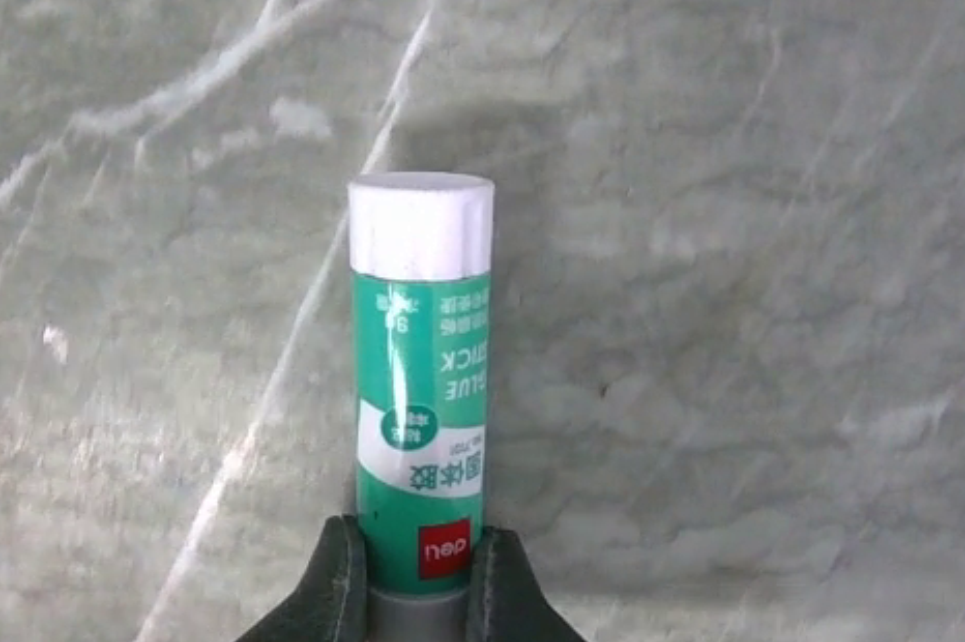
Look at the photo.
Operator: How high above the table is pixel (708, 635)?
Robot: It's 0.0 in up.
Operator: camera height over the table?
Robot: The camera is at 5.5 in.
